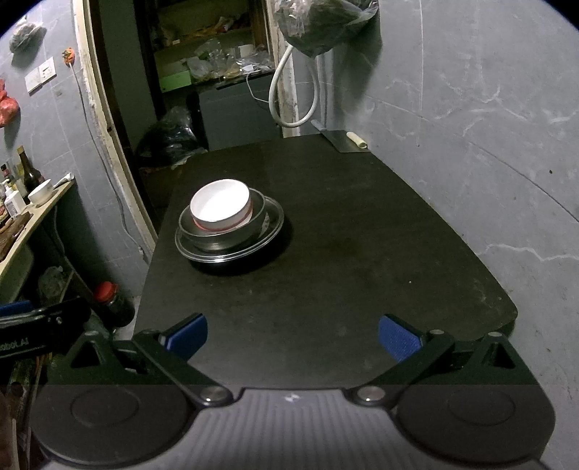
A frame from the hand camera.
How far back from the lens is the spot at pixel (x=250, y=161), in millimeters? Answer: 644 mm
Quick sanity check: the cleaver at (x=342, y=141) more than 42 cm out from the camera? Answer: yes
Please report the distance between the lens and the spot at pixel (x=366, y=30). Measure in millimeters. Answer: 436 mm
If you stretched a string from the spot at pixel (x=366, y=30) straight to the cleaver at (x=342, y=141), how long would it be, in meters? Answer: 0.317 m
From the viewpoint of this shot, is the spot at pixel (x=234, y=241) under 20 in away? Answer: yes
